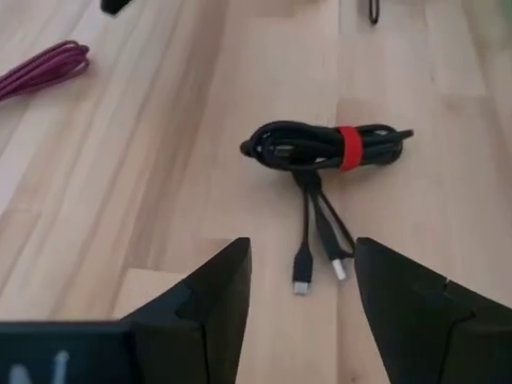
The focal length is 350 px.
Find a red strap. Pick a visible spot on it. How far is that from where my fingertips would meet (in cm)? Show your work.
Where the fingertips would meet: pixel (306, 255), depth ≈ 11.0 cm
Red strap: pixel (353, 149), depth ≈ 23.3 cm
Forward = object depth − fingertip depth = 23.3 − 11.0 = 12.3 cm
Right of the fingertips ≈ 4.3 cm
Down from the fingertips ≈ -5.0 cm
Straight-line distance = √(forward² + right² + down²) = √(12.3² + 4.3² + (-5.0)²) = 14.0 cm
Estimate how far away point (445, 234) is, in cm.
24.1
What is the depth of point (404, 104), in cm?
29.9
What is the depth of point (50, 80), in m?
0.289
